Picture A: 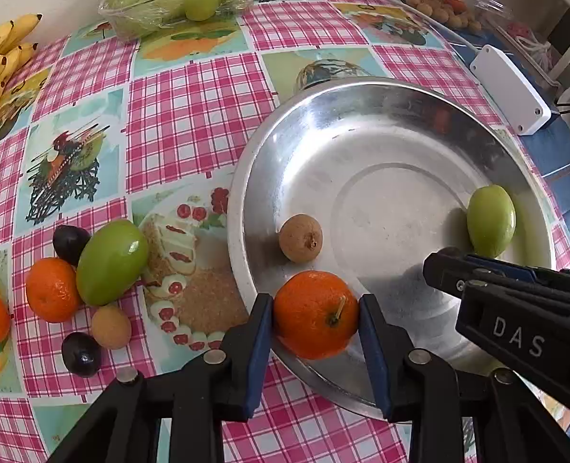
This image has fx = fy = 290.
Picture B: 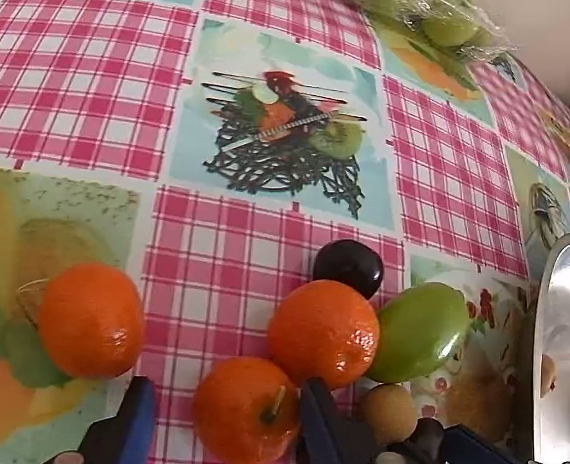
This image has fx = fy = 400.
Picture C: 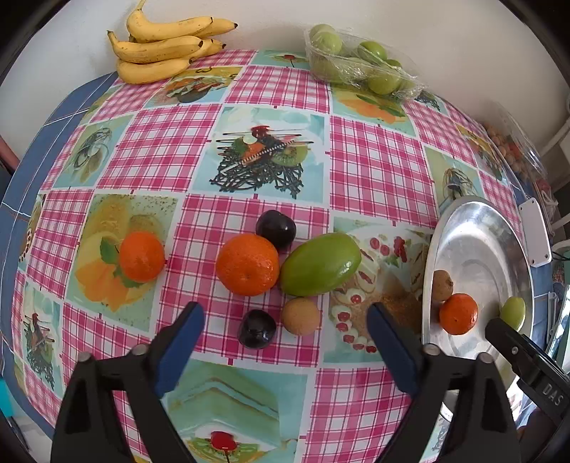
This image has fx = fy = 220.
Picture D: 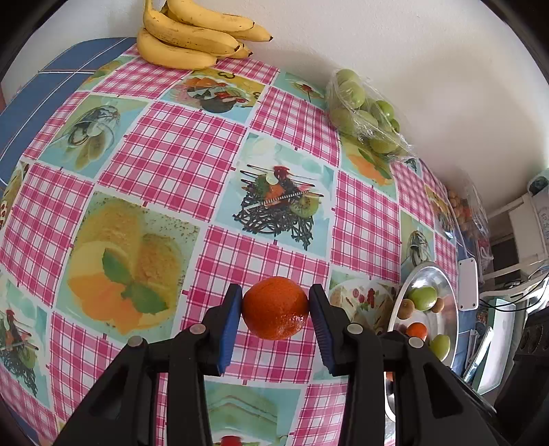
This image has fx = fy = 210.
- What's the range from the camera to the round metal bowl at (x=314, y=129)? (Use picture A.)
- That's 7.6 inches.
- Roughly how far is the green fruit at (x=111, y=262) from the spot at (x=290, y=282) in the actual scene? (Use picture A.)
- Roughly 3.8 inches in a straight line.
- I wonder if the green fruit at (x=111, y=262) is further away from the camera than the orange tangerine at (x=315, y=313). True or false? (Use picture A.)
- True
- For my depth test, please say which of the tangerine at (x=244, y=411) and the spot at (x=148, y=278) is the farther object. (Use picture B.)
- Farther: the spot at (x=148, y=278)
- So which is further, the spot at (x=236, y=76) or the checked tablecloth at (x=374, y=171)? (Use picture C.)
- The more distant is the spot at (x=236, y=76).
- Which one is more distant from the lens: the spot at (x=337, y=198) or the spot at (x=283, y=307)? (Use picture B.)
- The spot at (x=337, y=198) is deeper.
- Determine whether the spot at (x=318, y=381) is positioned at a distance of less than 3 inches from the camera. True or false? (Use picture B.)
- False
